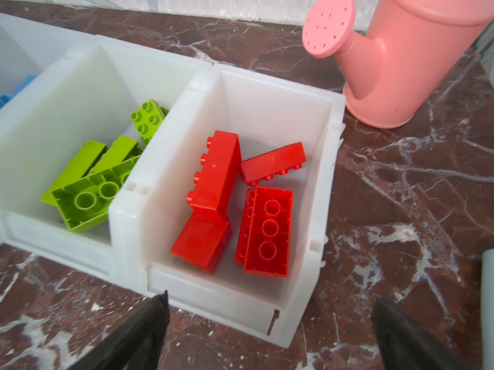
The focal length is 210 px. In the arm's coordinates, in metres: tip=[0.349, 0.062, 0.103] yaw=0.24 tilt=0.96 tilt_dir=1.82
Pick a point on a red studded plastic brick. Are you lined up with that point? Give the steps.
Red studded plastic brick: at (208, 199)
Where the gripper would land if lowered straight down: (265, 305)
Gap right in the picture ≈ -0.040 m
Gap up in the picture ≈ 0.061 m
Picture right, in the arm's axes = (cos(yaw), sin(yaw)) = (cos(0.24), sin(0.24)) = (0.971, 0.238)
Picture up, in the arm's axes = (-sin(yaw), cos(yaw)) = (-0.238, 0.971)
Move = gap right × picture right + gap up × picture up = -0.040 × (0.971, 0.238) + 0.061 × (-0.238, 0.971) = (-0.053, 0.050) m
New position = tip + move = (0.349, 0.062) + (-0.053, 0.050) = (0.296, 0.112) m
Length of the move = √((-0.053)² + 0.050²) = 0.073 m
Lined up (within 0.02 m)? 0.073 ≥ 0.02, so no
